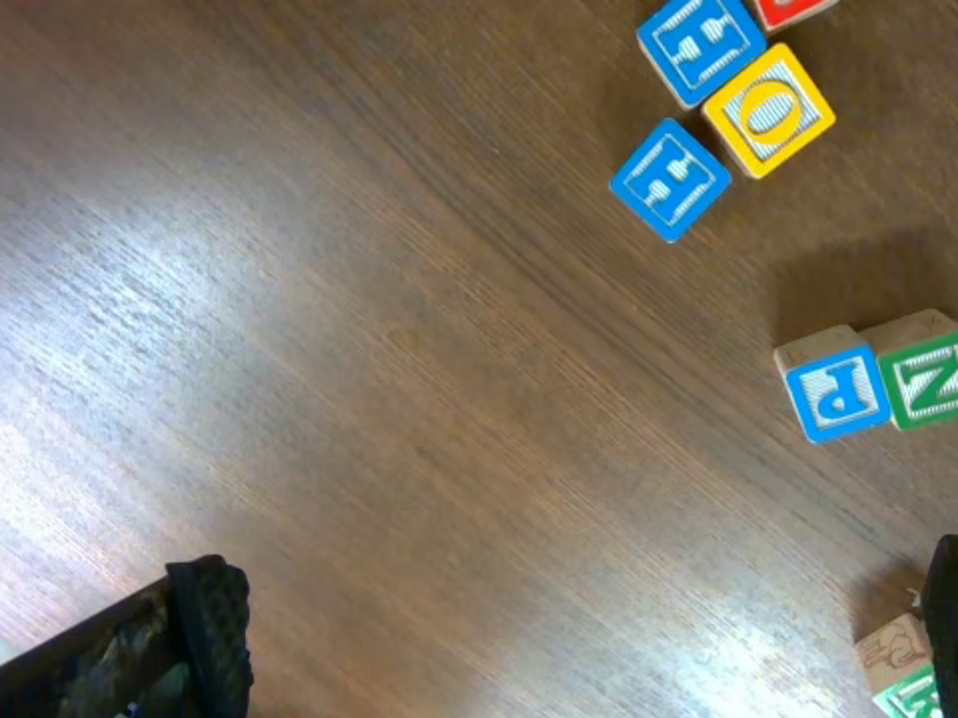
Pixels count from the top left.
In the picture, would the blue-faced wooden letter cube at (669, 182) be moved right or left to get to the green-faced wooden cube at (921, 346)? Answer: right
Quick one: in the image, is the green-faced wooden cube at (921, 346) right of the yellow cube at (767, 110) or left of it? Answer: right
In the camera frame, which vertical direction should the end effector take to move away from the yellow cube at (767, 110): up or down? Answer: down
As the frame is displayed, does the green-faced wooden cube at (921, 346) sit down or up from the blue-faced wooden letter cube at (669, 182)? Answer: down
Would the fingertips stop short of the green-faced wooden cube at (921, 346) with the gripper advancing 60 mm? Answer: yes
